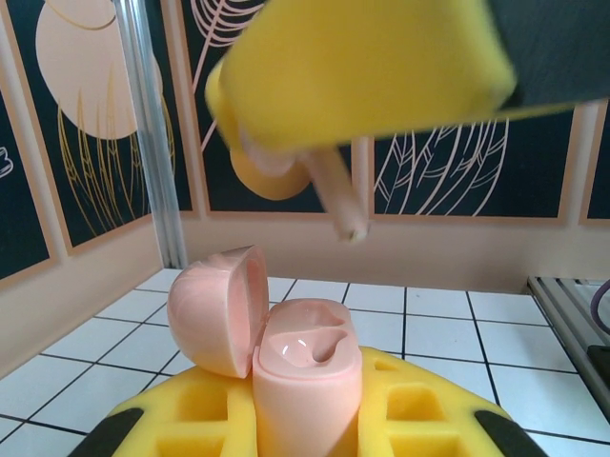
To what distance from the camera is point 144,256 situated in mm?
789

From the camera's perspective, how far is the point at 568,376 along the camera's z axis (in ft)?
1.418

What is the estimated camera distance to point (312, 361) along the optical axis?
0.071 metres

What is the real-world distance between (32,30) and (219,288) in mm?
680

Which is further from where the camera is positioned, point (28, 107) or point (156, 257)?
point (156, 257)

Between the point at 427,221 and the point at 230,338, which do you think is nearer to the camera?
the point at 230,338

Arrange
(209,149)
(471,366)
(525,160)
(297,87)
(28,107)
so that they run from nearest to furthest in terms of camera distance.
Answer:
(297,87) < (471,366) < (28,107) < (525,160) < (209,149)

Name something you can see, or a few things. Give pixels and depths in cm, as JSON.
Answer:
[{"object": "charging case", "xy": [305, 371], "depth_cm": 6.2}, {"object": "earbud", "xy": [335, 190], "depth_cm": 6.7}]

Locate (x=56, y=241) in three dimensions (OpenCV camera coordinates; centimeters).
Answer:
(-39.1, 1.7, 59.2)

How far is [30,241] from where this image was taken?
1.803ft

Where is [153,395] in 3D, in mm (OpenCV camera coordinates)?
(-27, 29, 67)

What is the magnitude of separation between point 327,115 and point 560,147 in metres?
0.689

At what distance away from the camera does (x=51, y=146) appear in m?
0.578

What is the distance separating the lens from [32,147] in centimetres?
54.9

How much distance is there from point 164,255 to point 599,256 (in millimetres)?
844

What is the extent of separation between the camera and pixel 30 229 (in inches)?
21.62

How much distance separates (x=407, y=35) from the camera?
0.160 feet

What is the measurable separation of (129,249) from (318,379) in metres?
0.768
